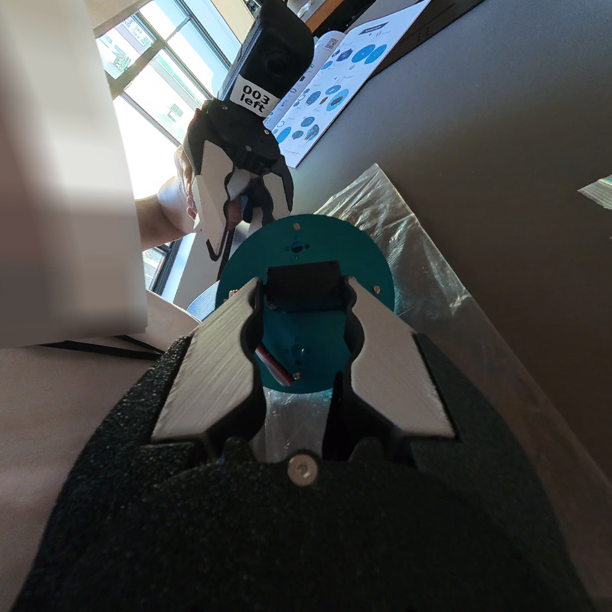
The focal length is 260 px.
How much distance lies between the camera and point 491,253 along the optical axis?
0.530 ft

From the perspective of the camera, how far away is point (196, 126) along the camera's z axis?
0.207m

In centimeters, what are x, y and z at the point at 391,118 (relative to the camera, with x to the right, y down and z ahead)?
(9.7, -21.4, 29.3)

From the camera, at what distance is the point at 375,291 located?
0.155m

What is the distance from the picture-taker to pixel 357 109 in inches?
13.81

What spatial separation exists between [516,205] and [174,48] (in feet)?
14.275

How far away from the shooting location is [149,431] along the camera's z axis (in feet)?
0.205

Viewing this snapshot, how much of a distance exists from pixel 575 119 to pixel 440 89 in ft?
0.478

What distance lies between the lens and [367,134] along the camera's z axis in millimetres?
311

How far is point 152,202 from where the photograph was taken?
14.41 inches

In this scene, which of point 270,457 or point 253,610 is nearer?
point 253,610

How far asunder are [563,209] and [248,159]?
0.768ft

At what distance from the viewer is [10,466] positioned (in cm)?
20.2

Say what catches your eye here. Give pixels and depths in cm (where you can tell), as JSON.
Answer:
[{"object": "servo block", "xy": [303, 281], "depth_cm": 13.7}, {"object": "clear plastic bag", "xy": [414, 238]}, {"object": "dark table", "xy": [496, 132], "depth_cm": 19.8}]

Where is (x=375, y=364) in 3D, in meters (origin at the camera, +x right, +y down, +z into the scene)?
(0.022, 0.018, 0.080)

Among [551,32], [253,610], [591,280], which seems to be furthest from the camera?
[551,32]

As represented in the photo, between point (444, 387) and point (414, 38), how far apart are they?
0.468 m
